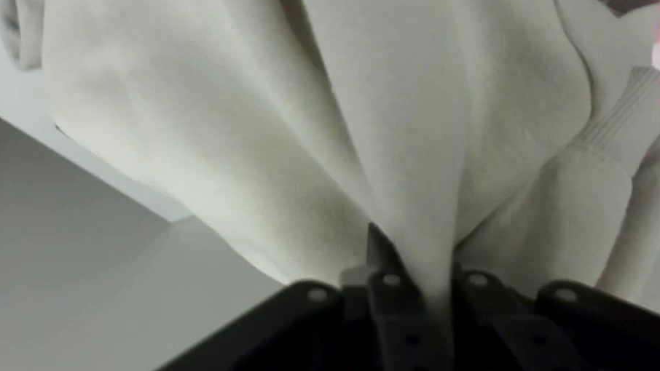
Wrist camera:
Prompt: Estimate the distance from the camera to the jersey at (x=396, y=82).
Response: 0.150 meters

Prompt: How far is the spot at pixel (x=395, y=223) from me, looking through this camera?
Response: 0.146 meters

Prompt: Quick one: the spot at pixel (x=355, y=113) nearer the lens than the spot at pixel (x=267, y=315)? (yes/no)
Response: no

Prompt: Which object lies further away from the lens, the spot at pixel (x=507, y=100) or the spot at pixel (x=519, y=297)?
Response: the spot at pixel (x=507, y=100)

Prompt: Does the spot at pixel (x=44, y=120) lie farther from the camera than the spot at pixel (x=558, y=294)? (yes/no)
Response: yes

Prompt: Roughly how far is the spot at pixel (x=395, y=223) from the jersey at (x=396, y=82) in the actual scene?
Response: 0.039 meters

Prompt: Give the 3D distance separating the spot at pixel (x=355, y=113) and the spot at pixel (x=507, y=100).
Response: 0.046 meters

